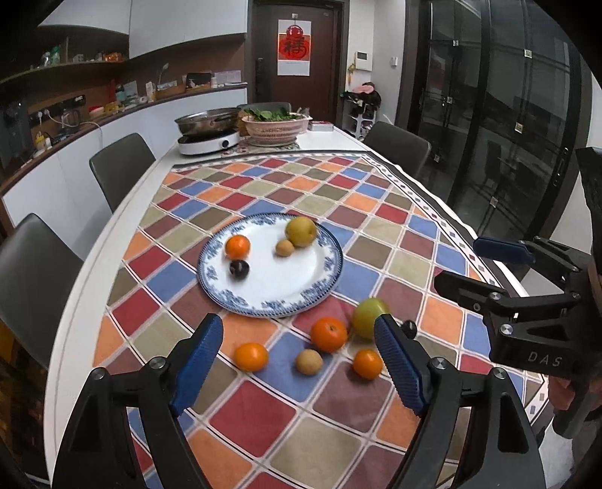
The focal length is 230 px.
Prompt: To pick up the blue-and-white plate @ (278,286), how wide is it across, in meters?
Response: Roughly 0.214 meters

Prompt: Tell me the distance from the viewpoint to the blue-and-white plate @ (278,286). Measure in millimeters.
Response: Roughly 316 millimeters

